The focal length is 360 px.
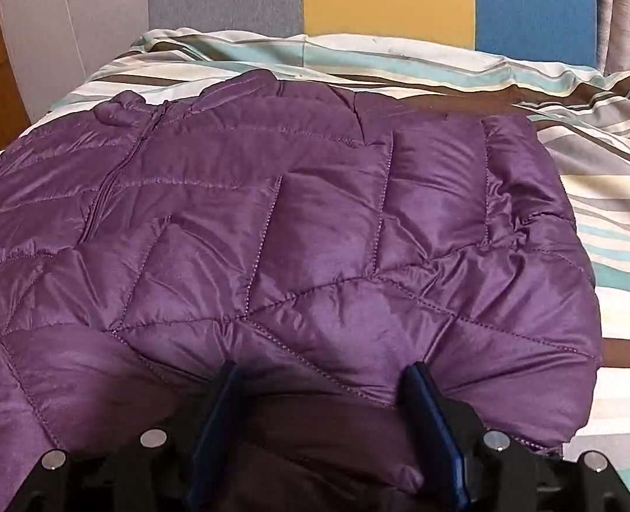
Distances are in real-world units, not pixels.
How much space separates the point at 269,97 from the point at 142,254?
0.567 feet

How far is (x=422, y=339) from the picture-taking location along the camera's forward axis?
0.344 feet

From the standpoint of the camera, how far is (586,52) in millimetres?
626

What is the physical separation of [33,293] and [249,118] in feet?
0.545

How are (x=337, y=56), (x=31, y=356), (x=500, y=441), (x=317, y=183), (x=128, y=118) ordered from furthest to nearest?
(x=337, y=56)
(x=128, y=118)
(x=317, y=183)
(x=31, y=356)
(x=500, y=441)

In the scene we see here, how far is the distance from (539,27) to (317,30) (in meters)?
0.538

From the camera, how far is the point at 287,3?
64.6 cm

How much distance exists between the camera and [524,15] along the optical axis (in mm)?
604

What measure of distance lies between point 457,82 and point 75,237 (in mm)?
734

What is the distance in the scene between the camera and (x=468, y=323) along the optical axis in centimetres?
10.4

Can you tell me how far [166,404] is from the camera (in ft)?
0.329

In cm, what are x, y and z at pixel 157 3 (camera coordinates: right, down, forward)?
(-37.7, -62.1, 65.3)

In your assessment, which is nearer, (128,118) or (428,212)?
(428,212)

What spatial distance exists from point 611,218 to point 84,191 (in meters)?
0.343

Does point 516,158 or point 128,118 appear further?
point 128,118

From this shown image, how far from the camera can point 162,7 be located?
0.658m

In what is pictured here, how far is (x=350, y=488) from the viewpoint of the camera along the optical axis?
7.7 cm

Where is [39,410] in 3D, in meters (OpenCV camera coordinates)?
(-0.094, 0.049, 0.087)

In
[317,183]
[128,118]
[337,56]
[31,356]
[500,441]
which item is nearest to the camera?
[500,441]

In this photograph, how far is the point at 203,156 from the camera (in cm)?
18.6

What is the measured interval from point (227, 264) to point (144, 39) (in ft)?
2.780

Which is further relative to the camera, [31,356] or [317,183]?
[317,183]

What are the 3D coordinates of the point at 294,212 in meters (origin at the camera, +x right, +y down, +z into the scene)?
(-0.008, -0.017, 0.139)
